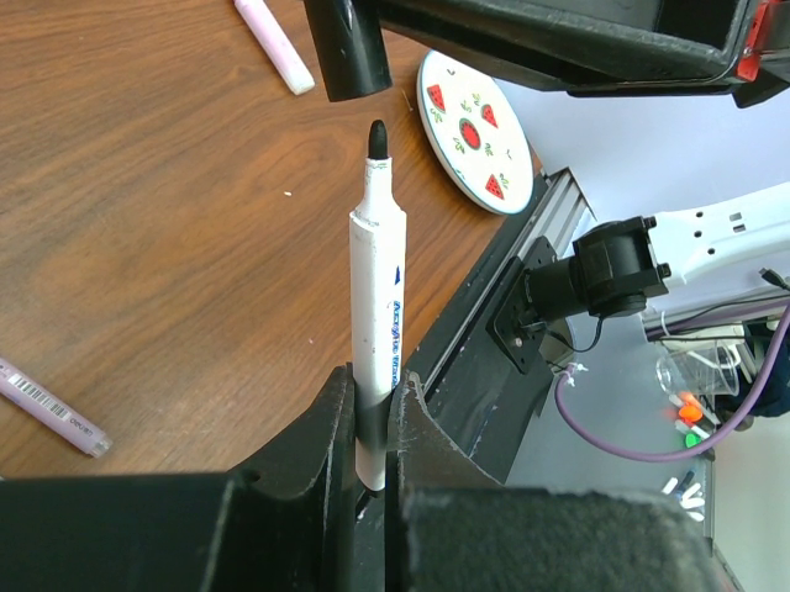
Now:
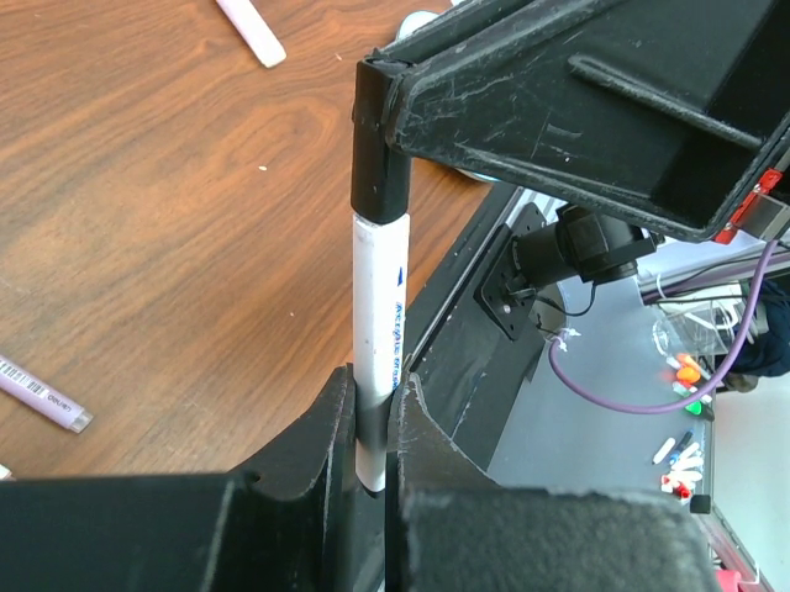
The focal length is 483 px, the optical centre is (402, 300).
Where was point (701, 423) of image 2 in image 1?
[702, 463]
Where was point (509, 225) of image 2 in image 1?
[520, 257]
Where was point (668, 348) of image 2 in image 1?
[671, 385]
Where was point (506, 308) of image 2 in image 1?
[518, 342]
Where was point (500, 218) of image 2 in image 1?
[512, 250]
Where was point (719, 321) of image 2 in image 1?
[722, 360]
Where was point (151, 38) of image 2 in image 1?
[187, 63]
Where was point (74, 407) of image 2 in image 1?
[96, 431]
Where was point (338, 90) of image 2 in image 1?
[362, 120]
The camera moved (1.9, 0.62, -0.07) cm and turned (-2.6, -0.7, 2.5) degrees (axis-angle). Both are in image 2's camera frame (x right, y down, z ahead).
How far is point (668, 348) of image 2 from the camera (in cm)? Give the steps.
Same point in image 1: (671, 385)
Lens distortion: small
Corrected for the turn = (671, 385) rotated by (2.6, 0.7, -2.5) degrees = (680, 351)
Disparity in x = 680 − 668 = 12 px
Pixels from centre = 680 − 402 = 278 px
Depth = (focal length × move right − pixels from centre × move ahead) / disparity = (483 × 1.9 − 278 × (-0.07)) / 12 = (917.7 − (-19.46)) / 12 = 937.16 / 12 = 78.1 cm
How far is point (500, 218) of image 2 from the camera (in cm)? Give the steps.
Same point in image 1: (512, 250)
Lens distortion: small
Corrected for the turn = (512, 250) rotated by (2.6, 0.7, -2.5) degrees = (516, 223)
Disparity in x = 516 − 500 = 16 px
Pixels from centre = 516 − 402 = 114 px
Depth = (focal length × move right − pixels from centre × move ahead) / disparity = (483 × 1.9 − 114 × (-0.07)) / 16 = (917.7 − (-7.98)) / 16 = 925.68 / 16 = 57.9 cm
